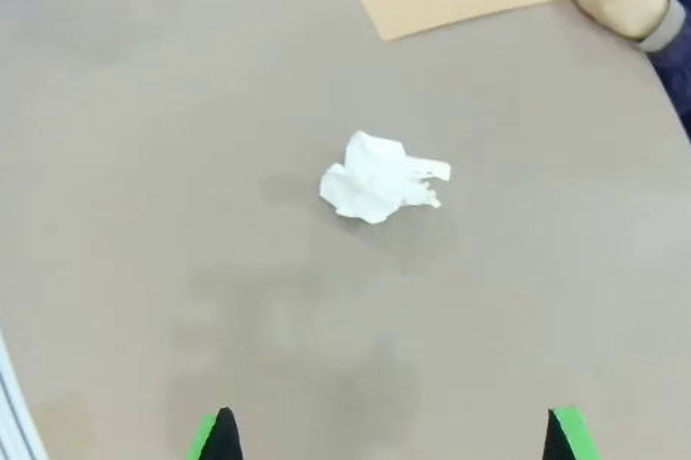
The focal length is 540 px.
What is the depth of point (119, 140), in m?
0.336
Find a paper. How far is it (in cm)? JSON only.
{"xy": [379, 180], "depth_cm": 34.2}
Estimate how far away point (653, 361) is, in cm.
42.1
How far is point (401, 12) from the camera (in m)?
0.403
